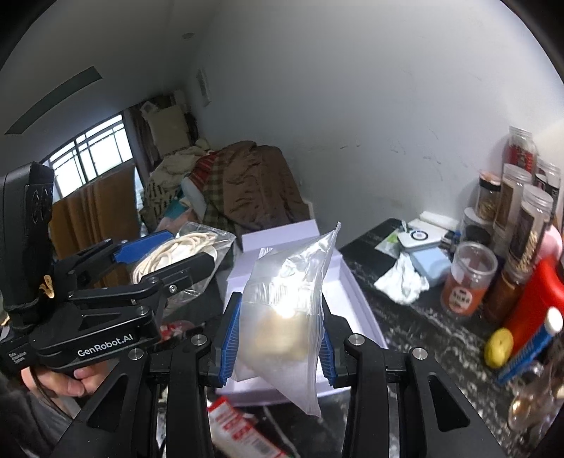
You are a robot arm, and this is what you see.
How far away does the surface at (414, 273) sit from the point where this was shot? Answer in cm. Number only.
37.6
What's the depth of the surface at (277, 312) in this frame? Answer in cm. Number only.
10.2
Depth of the open white box at (356, 299) from the viewer? Answer in cm. Number only.
33.3
how far away is the surface at (345, 363) from the camera in this shot
Answer in cm. Number only.
6.7
Where along the depth axis is the surface at (141, 91), counting from the camera? Answer in cm. Number only.
195.7
